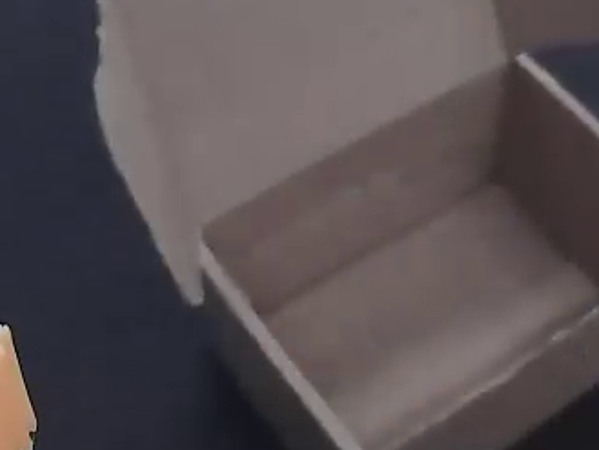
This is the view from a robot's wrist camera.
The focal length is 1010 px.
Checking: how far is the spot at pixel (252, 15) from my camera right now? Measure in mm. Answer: 385
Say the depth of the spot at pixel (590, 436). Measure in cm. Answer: 43.2
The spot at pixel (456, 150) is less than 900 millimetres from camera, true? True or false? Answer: True
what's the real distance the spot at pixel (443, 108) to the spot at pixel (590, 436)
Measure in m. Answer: 0.164
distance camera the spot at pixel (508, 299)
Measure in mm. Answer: 477
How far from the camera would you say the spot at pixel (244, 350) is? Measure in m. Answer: 0.411
